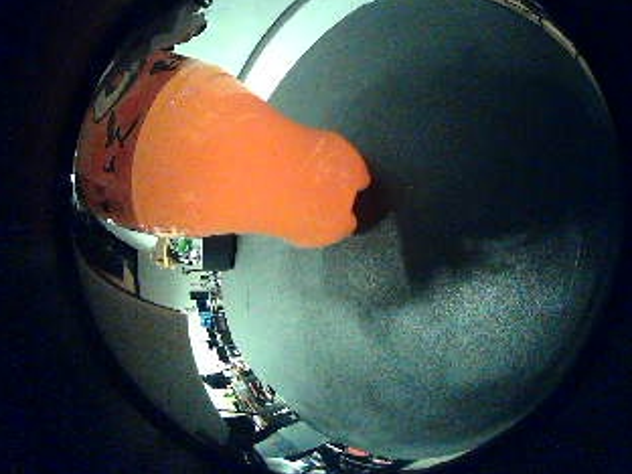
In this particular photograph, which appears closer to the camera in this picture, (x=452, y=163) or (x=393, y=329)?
(x=452, y=163)

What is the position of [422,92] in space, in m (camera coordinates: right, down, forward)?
(0.067, -0.093, 0.055)

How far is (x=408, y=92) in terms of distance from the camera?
0.204 feet

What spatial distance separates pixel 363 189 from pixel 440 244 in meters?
0.058

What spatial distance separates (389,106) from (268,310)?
273 mm

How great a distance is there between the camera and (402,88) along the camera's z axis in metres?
0.065

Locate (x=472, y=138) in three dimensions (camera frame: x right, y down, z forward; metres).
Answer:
(0.077, -0.045, 0.039)

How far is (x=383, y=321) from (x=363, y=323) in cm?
1.6

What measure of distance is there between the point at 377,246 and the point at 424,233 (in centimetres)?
2.9

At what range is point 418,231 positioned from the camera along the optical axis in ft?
0.223

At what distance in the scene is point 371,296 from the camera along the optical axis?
0.090 meters

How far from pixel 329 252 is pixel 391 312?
0.203 feet

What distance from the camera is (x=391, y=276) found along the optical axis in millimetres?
80

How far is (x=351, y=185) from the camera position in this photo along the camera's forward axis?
0.088 metres

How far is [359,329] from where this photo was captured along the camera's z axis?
0.097m

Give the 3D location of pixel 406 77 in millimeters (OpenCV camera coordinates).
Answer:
(63, -117, 61)

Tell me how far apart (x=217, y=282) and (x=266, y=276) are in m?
0.684

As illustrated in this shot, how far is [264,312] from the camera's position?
0.751 ft

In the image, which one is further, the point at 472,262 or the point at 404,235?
the point at 404,235

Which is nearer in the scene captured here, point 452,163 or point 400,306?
point 452,163

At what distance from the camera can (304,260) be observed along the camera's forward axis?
0.147m
